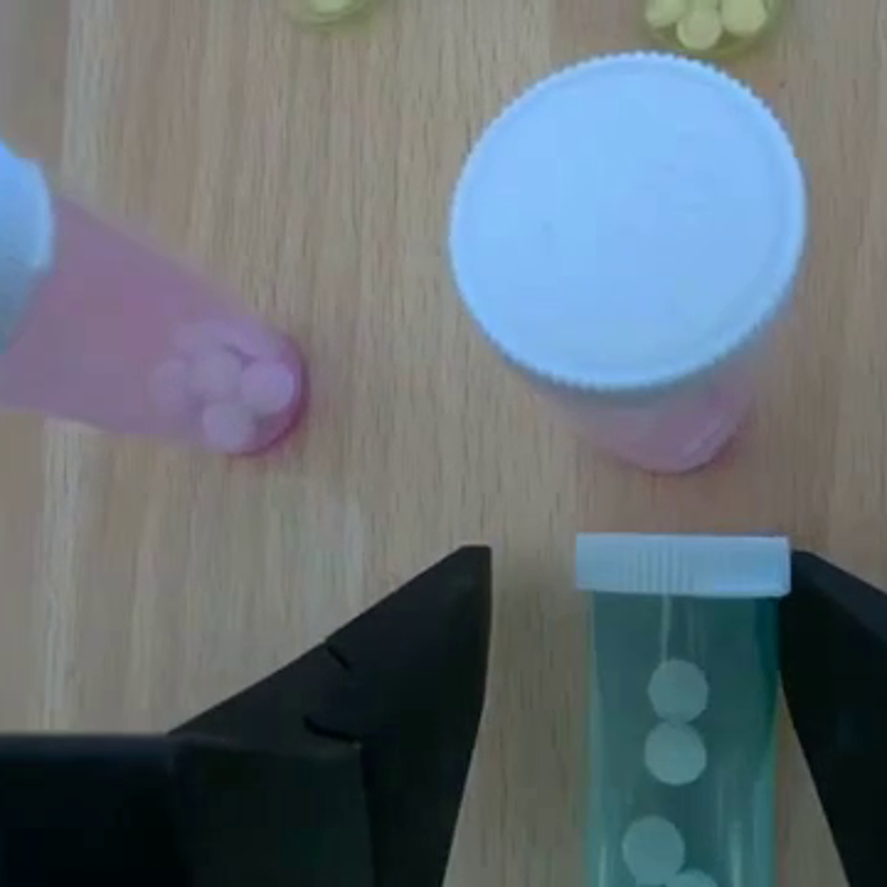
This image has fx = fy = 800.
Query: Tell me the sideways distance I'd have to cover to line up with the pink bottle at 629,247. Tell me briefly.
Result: Roughly 0.2 inches left.
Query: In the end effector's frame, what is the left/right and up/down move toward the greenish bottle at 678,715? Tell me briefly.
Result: Roughly 0.1 inches right and 0.2 inches down.
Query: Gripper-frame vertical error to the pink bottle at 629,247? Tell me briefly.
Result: Jog 1.9 inches up.
